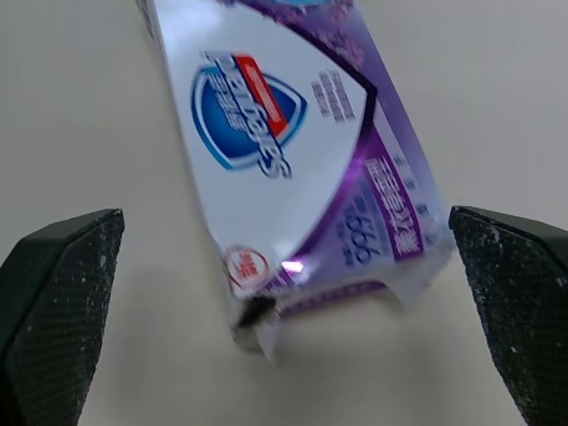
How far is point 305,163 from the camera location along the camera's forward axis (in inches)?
4.55

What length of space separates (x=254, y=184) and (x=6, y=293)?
60 mm

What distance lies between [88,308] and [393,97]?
0.295ft

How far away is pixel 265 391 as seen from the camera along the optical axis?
114 millimetres

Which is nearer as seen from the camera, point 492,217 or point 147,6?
point 492,217

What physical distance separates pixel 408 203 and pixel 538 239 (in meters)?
0.039

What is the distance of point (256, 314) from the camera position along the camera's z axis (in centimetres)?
10.8

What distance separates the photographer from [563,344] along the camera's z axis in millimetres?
71

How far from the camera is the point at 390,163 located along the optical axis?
119 millimetres

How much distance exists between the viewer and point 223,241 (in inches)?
4.10

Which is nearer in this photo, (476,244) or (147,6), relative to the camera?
(476,244)

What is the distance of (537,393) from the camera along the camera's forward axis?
78 millimetres

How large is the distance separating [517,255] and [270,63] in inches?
2.98

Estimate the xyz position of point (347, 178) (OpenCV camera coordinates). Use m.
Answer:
(0.015, -0.008, 0.115)

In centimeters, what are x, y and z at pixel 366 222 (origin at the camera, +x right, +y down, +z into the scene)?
(1.8, 0.2, 11.2)

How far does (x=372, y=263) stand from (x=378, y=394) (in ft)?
0.103

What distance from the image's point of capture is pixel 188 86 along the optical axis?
0.392 feet

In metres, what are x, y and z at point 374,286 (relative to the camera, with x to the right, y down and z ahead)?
(0.022, 0.018, 0.121)

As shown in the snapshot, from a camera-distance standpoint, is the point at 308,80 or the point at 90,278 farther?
the point at 308,80

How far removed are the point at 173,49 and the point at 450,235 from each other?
8.2 cm

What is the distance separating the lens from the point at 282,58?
0.416 feet
